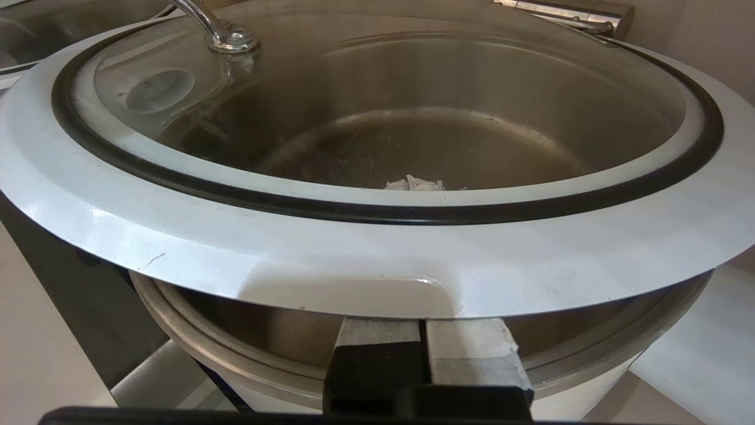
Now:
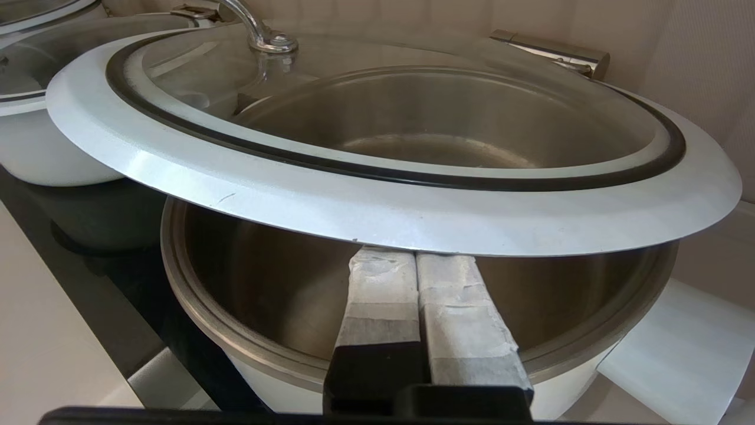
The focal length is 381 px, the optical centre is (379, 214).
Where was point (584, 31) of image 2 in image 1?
out of view
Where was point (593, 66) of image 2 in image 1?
[615, 22]
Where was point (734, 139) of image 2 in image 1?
out of view
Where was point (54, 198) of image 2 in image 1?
hidden
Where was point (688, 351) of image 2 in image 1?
[739, 347]
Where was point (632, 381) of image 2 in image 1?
[669, 381]
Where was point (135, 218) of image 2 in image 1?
hidden
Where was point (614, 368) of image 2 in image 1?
[647, 365]
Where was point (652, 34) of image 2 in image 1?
out of view
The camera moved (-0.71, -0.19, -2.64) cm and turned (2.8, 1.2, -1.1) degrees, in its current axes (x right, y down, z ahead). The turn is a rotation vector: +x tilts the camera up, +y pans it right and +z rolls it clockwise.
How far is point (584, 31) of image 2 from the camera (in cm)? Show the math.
In image 1: out of view, so can't triangulate
Depth by eye ≈ 33.9 cm
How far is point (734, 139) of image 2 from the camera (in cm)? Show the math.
In image 1: out of view, so can't triangulate
Depth by eye ≈ 30.8 cm
